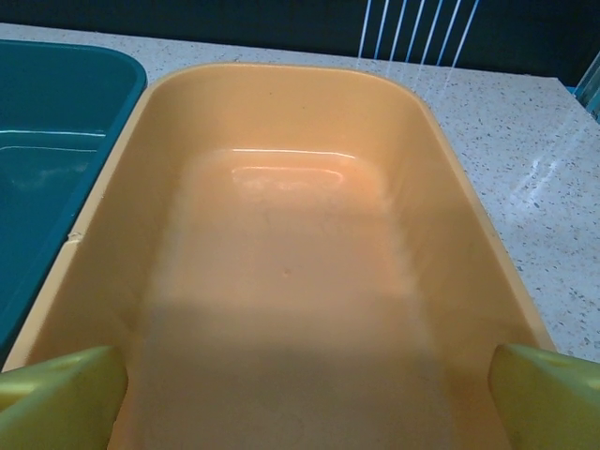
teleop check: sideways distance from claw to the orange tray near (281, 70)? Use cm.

That's 1.5cm to the left.

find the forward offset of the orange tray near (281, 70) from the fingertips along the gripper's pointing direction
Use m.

0.188m from the fingertips.

